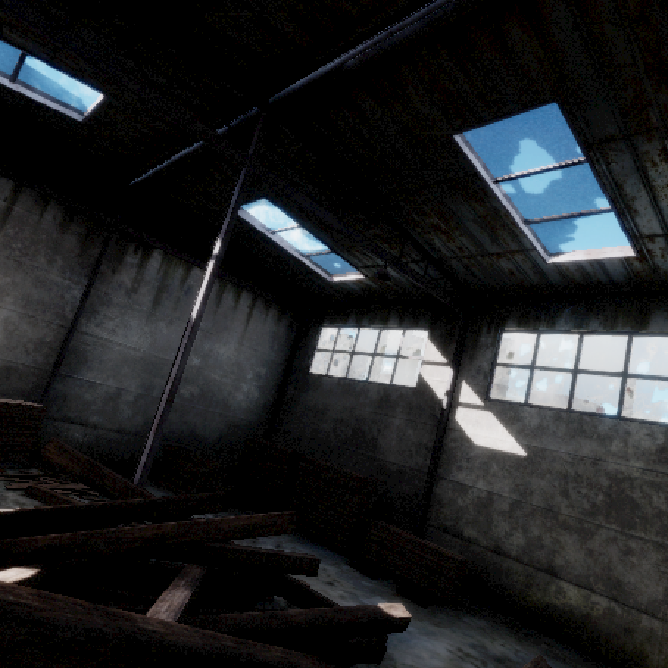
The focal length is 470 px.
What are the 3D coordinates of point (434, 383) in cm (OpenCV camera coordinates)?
(306, 150, 1409)

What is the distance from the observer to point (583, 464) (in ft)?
34.0

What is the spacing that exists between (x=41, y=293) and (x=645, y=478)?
1606 centimetres

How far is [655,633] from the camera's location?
8.52 metres

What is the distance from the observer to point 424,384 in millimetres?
14344

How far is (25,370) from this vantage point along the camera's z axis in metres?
13.8

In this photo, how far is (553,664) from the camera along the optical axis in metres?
8.29

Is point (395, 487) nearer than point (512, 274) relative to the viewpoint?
No

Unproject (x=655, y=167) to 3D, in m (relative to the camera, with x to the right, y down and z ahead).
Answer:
(5.21, -2.70, 7.35)

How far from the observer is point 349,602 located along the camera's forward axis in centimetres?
884

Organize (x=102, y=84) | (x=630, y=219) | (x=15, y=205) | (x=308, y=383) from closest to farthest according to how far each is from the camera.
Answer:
(x=630, y=219)
(x=102, y=84)
(x=15, y=205)
(x=308, y=383)

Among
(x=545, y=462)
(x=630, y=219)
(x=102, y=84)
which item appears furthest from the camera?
(x=545, y=462)

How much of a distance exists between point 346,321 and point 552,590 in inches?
430

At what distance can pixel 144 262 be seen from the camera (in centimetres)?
1583

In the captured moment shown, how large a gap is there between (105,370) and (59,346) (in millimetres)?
1448

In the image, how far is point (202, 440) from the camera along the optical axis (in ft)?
56.7

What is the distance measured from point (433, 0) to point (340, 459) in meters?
13.0

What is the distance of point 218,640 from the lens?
3.14 m

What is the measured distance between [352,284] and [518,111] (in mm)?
9799

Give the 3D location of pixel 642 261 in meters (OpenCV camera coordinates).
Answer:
(6.56, -1.54, 9.67)

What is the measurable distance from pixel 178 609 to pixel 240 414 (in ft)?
48.0

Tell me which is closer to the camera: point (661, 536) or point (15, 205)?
point (661, 536)
